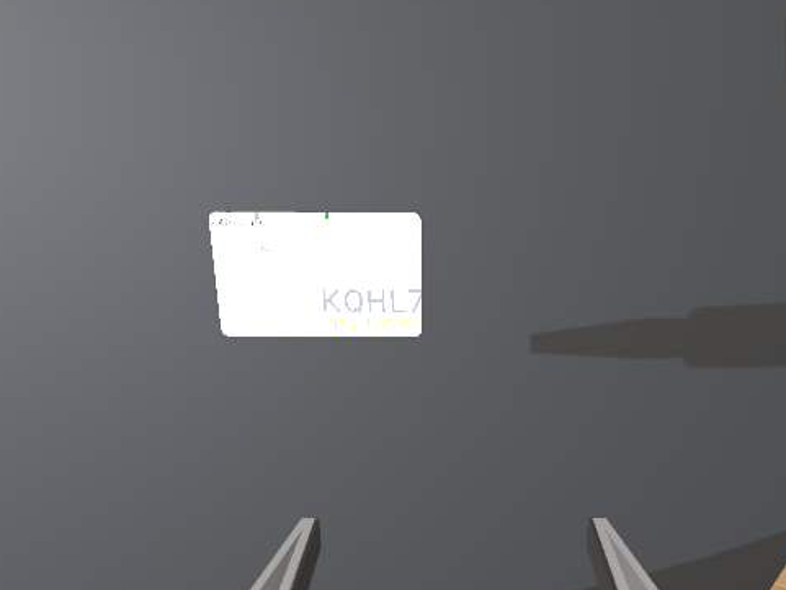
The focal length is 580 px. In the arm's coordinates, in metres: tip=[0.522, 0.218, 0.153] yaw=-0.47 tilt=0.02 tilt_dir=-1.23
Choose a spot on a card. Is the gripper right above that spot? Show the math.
Card: at (317, 273)
Where the gripper would land: (448, 344)
Error right in the image ≈ -0.054 m
Error up in the image ≈ 0.033 m
Image right, in the arm's axes = (cos(yaw), sin(yaw)) = (cos(-0.47), sin(-0.47)) = (0.892, -0.453)
Image up, in the arm's axes = (-sin(yaw), cos(yaw)) = (0.453, 0.892)
Move = error right × image right + error up × image up = -0.054 × (0.892, -0.453) + 0.033 × (0.453, 0.892) = (-0.033, 0.054) m
Goal = tip + move = (0.522, 0.218) + (-0.033, 0.054) = (0.489, 0.272) m
Length of the move = √((-0.033)² + 0.054²) = 0.063 m
Lined up (within 0.02 m)? 0.063 ≥ 0.02, so no
